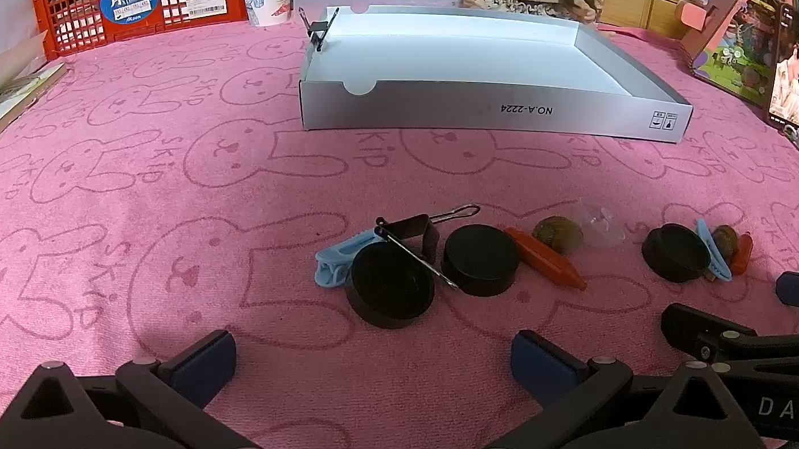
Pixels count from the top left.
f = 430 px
Operator: How far does the orange crayon-like stick at x=537, y=256 lie from the point of view of this shot (inches)? Just the number.
Robot: 7
Operator: Which of the grey box and the pale blue clip at x=718, y=266 is the camera farther from?
Robot: grey box
Operator: Verify: width of the black round cap at x=480, y=261 > 0.7 inches? Yes or no?
Robot: yes
Operator: Depth of the black round cap at x=480, y=261 from the viewer (inches)? Just the number.
Robot: 7
